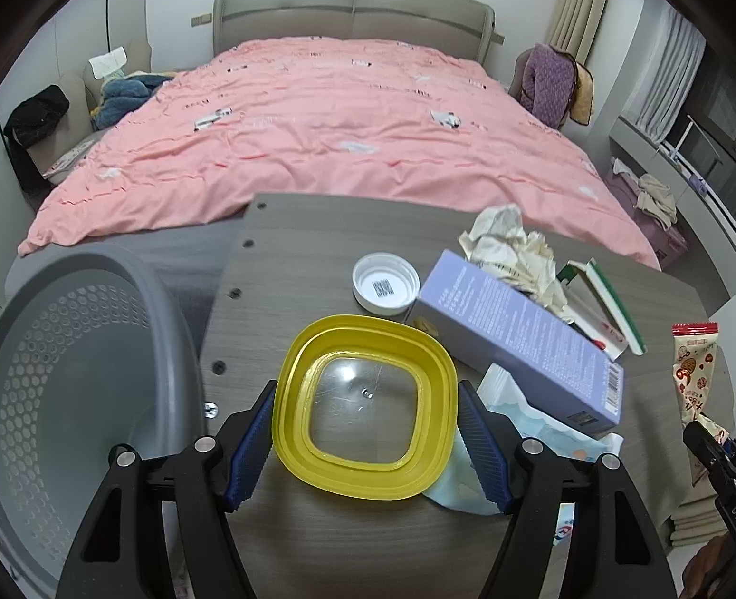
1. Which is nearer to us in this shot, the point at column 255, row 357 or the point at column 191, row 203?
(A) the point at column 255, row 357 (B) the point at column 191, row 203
A
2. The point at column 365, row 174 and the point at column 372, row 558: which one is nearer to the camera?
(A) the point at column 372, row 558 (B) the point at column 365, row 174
A
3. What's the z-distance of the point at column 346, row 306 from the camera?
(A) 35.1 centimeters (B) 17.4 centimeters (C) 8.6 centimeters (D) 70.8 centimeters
B
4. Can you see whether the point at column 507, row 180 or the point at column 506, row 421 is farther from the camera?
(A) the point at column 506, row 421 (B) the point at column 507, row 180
B
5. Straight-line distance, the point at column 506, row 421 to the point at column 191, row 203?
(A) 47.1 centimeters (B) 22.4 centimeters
A
